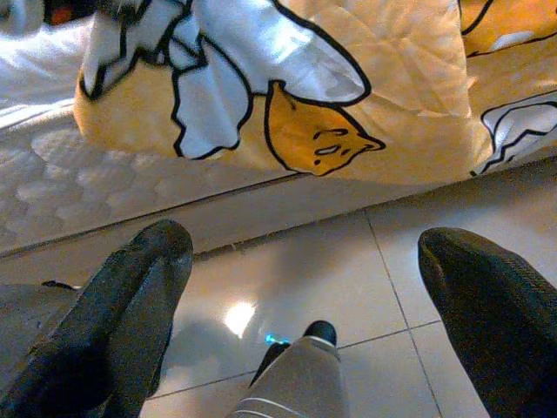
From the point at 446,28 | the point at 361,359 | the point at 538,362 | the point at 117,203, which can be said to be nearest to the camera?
the point at 538,362

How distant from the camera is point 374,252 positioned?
0.706 meters

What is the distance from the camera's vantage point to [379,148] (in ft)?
1.267

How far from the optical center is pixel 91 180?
1.398 feet

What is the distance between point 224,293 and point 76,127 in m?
0.457

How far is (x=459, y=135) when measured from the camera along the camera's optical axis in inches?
14.11

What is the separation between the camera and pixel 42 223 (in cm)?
50.0

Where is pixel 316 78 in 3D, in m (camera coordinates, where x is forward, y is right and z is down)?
(0.315, 0.034, -0.113)

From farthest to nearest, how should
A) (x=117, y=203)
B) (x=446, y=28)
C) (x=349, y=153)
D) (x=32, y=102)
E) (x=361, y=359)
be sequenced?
(x=361, y=359), (x=117, y=203), (x=349, y=153), (x=32, y=102), (x=446, y=28)

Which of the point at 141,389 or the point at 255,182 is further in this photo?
the point at 255,182

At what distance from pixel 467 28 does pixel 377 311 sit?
508mm

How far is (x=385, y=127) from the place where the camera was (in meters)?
0.357

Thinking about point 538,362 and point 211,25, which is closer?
point 538,362

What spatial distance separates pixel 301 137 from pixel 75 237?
0.412 meters

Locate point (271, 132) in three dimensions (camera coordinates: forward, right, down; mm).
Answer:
(371, -6, -77)

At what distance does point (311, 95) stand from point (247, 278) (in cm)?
46.9

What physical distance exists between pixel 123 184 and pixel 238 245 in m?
0.335

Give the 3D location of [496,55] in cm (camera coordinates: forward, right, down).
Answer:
(34.2, 21.1, -14.6)

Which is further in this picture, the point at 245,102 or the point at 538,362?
the point at 245,102

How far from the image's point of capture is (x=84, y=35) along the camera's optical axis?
0.877 ft

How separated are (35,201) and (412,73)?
1.491 feet

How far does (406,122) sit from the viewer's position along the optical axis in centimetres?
34.6

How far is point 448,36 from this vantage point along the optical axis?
266 mm
